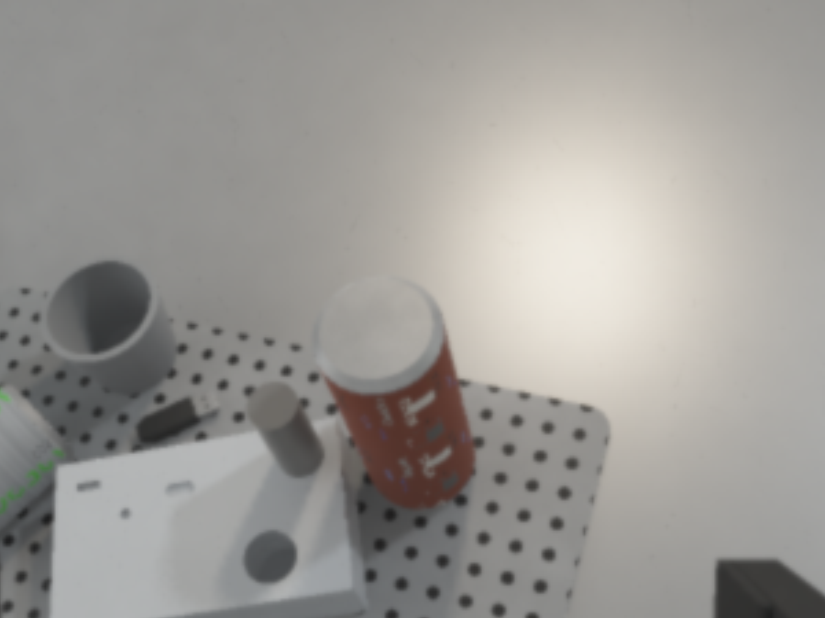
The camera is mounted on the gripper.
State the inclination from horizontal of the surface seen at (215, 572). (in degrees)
0
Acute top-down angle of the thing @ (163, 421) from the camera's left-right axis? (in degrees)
24
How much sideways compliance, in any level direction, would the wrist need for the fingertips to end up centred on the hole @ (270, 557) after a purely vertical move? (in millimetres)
155
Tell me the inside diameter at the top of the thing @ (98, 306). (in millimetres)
55
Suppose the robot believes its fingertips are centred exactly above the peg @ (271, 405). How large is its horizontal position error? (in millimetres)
188
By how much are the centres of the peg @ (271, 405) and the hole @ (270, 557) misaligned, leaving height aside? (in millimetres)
50
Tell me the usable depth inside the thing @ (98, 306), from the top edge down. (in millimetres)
51
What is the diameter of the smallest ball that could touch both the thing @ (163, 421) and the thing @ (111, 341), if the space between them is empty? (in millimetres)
17
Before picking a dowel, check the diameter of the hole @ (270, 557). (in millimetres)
25
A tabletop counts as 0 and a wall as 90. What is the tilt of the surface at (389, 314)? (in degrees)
0
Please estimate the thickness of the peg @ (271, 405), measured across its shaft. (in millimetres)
23
